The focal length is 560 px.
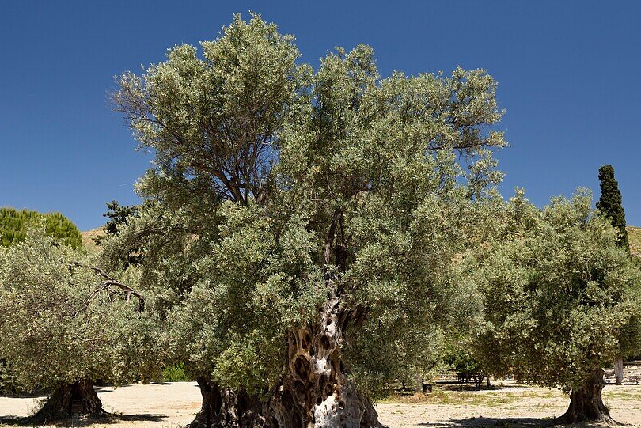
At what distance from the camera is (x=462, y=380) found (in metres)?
49.9

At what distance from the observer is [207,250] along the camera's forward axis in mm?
16759

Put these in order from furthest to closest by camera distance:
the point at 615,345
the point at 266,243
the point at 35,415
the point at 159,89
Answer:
the point at 35,415, the point at 615,345, the point at 159,89, the point at 266,243

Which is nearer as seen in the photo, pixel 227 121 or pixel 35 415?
pixel 227 121

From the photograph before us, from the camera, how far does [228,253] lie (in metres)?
12.7

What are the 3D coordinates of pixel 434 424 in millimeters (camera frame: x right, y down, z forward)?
(5168, 9566, 25099)

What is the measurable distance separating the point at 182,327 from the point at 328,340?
3983 millimetres

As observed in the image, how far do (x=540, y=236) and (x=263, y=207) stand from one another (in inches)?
570

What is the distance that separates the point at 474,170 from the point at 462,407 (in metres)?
20.8

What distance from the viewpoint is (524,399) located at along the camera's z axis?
120ft

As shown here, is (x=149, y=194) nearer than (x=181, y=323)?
No

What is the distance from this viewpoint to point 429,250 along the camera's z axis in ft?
42.3

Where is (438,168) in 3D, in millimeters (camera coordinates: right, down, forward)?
(2910, -1123, 13925)

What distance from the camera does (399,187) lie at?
1351cm

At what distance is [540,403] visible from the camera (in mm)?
33077

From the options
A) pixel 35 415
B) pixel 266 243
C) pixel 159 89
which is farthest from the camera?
pixel 35 415

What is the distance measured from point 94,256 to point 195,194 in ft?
20.0

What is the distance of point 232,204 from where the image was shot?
572 inches

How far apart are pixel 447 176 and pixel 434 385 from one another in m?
36.3

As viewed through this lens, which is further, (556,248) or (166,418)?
(166,418)

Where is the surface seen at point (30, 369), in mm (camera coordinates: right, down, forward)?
(-8053, 4325, 15242)

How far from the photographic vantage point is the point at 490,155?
1686 centimetres

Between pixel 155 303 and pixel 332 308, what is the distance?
6579 millimetres
